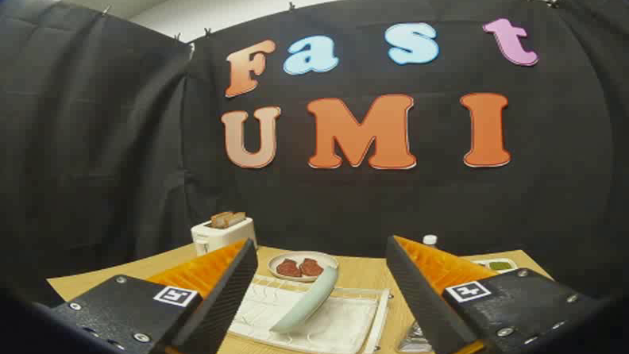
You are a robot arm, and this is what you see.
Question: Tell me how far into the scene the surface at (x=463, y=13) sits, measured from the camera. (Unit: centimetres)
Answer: Roughly 59.4 cm

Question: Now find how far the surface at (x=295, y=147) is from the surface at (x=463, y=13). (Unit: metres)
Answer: Roughly 0.809 m

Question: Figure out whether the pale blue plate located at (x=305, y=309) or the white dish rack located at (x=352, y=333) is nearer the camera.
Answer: The pale blue plate

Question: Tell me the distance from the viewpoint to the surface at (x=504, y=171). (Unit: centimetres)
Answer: Roughly 63.1 cm

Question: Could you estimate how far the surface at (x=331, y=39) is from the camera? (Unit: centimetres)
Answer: Roughly 78.5 cm

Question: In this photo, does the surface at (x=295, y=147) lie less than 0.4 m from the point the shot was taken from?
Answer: No

